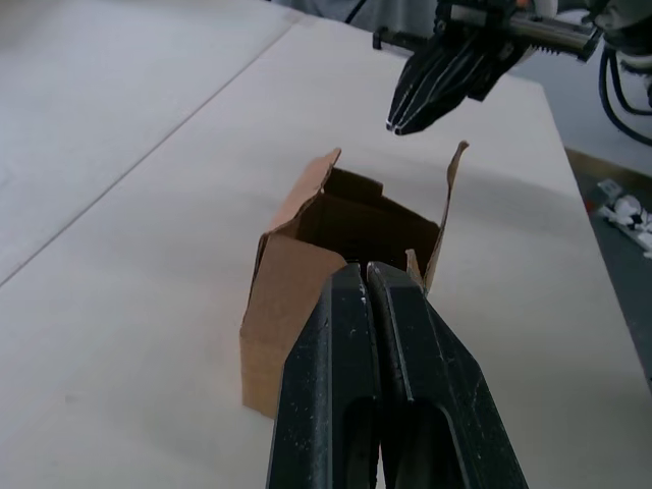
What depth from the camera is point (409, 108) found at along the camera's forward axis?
0.594 ft

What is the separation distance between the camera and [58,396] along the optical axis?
0.178 m

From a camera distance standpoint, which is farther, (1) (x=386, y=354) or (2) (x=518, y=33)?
(2) (x=518, y=33)

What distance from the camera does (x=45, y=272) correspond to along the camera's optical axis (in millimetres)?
224

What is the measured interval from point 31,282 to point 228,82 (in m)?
0.272

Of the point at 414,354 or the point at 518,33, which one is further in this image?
the point at 518,33

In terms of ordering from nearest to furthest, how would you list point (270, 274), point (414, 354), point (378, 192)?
point (414, 354) → point (270, 274) → point (378, 192)

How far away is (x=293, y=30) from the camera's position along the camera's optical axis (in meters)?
0.520

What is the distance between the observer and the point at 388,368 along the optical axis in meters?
0.063

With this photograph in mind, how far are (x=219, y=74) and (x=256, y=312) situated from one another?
0.340m

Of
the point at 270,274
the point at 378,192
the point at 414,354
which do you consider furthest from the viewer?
the point at 378,192

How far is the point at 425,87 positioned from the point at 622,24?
0.110 meters

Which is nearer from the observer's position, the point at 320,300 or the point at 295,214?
the point at 320,300

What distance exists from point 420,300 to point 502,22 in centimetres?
17.4

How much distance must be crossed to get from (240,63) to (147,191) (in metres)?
0.221

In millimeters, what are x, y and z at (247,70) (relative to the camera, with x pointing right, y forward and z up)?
(-85, 428, 184)

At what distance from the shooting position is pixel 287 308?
0.460ft

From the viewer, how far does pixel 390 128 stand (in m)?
0.182

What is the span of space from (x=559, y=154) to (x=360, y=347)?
1.493 feet

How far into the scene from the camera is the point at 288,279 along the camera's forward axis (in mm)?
141

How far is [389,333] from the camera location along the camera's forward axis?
0.067 m

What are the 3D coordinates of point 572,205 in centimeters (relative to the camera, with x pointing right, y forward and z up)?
(22.4, 36.3, 3.5)

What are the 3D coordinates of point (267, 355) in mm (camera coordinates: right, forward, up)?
(-21, 145, -40)
